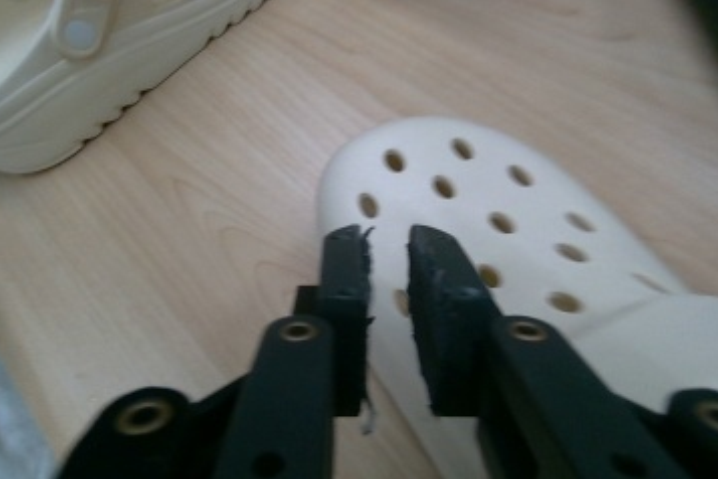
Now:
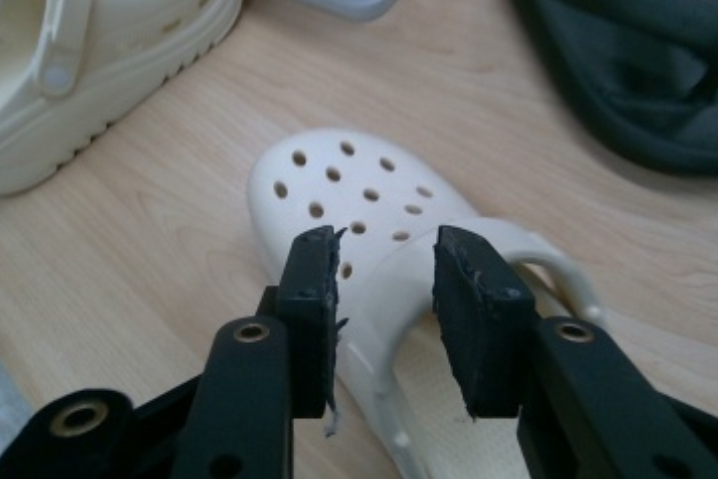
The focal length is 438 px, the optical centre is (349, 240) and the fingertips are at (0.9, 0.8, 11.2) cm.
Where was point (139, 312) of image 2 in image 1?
[172, 333]
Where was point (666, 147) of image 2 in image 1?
out of view
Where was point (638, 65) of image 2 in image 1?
out of view
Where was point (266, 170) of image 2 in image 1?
[348, 172]
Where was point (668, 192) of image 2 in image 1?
out of view
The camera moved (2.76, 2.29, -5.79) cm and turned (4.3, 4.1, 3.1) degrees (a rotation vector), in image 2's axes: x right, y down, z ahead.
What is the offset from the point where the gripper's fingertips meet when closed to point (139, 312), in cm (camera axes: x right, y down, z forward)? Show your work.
Match in image 1: (172, 333)
Lens distortion: small
Corrected for the turn = (172, 333) rotated by (-4.3, -4.1, -3.1) degrees = (137, 383)
Parallax in y = 383 - 312 = 71 px
Pixels from centre = 383 - 240 = 143 px
Depth = (focal length · move down - pixels from centre · move ahead) / parallax = (438 · 2.29 - 143 · (-5.79)) / 71 = (1003.02 - (-827.97)) / 71 = 1830.99 / 71 = 25.8 cm
Right of the camera = (x - centre x) · depth / focal length = (139 - 349) · 25.8 / 438 = -12.4 cm
Down from the camera = (y - centre y) · depth / focal length = (312 - 240) · 25.8 / 438 = 4.2 cm
Offset = (right, down, depth) - fingertips = (-12.4, 4.2, 25.8) - (0.9, 0.8, 11.2) = (-13.3, 3.4, 14.6) cm
Would closing now pinch that exact spot? no
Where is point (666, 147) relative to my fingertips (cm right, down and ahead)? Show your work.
Match in image 1: out of view, so can't triangulate
Estimated depth ≈ 23.9 cm
Right of the camera ≈ 17.5 cm
Down from the camera ≈ -5.1 cm
Offset = (right, down, depth) - fingertips = (17.5, -5.1, 23.9) - (0.9, 0.8, 11.2) = (16.6, -5.9, 12.7) cm
Would closing now pinch that exact spot? no
